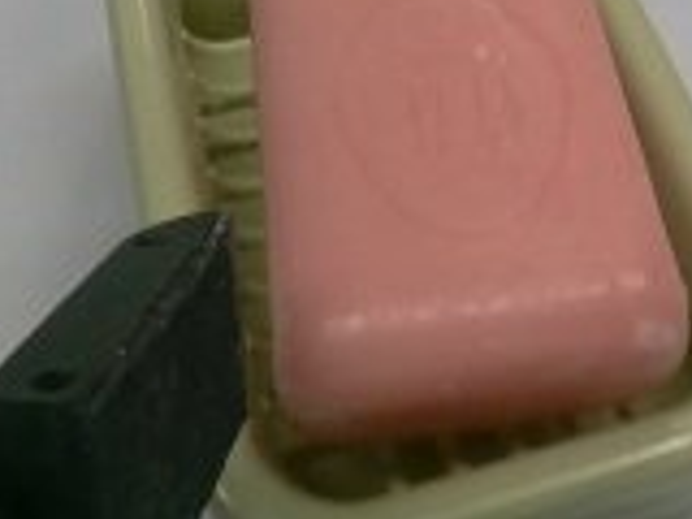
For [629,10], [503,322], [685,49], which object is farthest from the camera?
[685,49]

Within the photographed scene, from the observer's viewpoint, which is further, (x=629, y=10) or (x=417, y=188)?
(x=629, y=10)

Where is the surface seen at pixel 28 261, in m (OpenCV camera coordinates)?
(-0.054, 0.000, 0.169)

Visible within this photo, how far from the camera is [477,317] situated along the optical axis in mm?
115

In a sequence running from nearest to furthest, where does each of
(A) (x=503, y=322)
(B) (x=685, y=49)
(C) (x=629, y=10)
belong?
(A) (x=503, y=322) → (C) (x=629, y=10) → (B) (x=685, y=49)

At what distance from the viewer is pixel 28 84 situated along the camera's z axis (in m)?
0.187

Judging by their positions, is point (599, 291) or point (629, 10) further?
point (629, 10)

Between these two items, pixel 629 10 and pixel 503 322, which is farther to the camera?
pixel 629 10

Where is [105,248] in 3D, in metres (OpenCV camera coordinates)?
(-0.041, -0.002, 0.170)

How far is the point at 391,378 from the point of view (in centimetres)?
11.6

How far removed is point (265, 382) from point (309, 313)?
0.057 ft

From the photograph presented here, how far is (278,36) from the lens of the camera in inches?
5.40

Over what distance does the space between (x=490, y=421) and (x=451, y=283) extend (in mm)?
20

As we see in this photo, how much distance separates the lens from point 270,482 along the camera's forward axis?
119 mm

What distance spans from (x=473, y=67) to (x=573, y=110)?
0.015m

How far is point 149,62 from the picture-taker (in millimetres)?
150

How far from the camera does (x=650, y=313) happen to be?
0.383 ft

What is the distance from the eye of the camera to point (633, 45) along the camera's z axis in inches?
5.87

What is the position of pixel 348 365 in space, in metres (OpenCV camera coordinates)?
(0.001, 0.013, 0.116)

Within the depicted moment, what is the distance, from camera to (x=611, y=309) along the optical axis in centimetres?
11.6

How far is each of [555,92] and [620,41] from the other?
30 millimetres

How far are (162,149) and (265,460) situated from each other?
0.049 m
